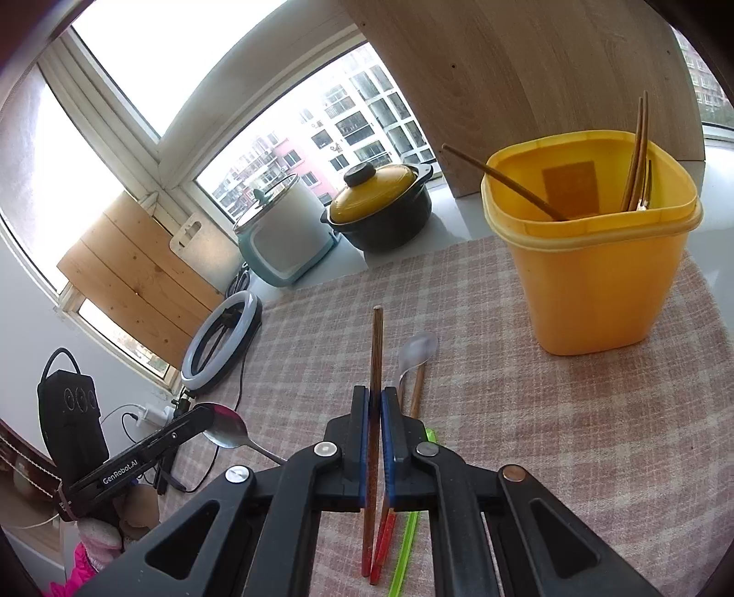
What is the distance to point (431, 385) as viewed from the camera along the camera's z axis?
0.822ft

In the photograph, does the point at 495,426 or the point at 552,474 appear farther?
the point at 495,426

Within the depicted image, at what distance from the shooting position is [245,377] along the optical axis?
425 millimetres

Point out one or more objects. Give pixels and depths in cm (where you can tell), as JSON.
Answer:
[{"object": "wooden chopstick", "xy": [376, 349]}, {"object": "clear spoon", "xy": [415, 351]}, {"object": "yellow utensil bin", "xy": [597, 256], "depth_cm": 10.2}, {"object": "metal spoon", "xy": [230, 429], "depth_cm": 20.5}, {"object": "green utensil", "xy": [407, 550], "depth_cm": 16.3}]

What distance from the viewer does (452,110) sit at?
0.313 m

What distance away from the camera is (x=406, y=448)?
7.9cm

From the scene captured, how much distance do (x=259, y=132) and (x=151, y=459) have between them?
647 mm

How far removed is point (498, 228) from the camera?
13.2 centimetres

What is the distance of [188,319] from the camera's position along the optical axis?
60.1 centimetres

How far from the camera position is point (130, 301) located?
473mm

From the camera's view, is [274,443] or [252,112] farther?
[252,112]

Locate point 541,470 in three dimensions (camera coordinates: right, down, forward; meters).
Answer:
(0.124, 0.109, 0.154)

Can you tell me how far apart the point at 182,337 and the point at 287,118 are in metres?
0.562

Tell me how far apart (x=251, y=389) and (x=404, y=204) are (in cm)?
35.0

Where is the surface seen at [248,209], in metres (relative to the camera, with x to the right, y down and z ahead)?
(-0.261, -0.238, 0.539)

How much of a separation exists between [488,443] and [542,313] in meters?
0.106

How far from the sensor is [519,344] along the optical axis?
0.225 metres

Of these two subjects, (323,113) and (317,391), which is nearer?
(317,391)
